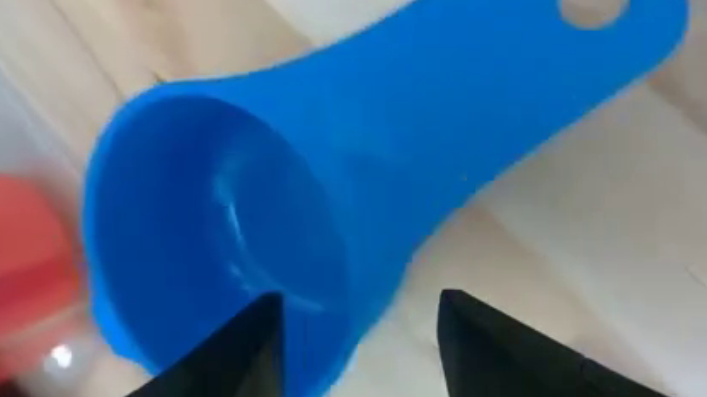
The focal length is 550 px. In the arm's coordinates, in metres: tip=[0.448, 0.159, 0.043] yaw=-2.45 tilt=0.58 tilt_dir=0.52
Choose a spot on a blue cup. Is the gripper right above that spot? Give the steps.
Blue cup: pixel (268, 215)
Spot straight below the gripper: (439, 256)
Offset right in the image: about -0.050 m
Offset up in the image: about 0.007 m
Image right, in the arm's axes = (cos(yaw), sin(yaw)) = (cos(-2.45), sin(-2.45)) = (-0.770, -0.638)
Image up, in the arm's axes = (-sin(yaw), cos(yaw)) = (0.638, -0.770)
Move = offset right * image right + offset up * image up = -0.050 * (-0.770, -0.638) + 0.007 * (0.638, -0.770) = (0.043, 0.027) m
Target = tip + move = (0.448, 0.159) + (0.043, 0.027) = (0.491, 0.186) m
Length of the move = sqrt(0.043^2 + 0.027^2) = 0.051 m
Lined up (within 0.02 m)? 0.051 >= 0.02, so no
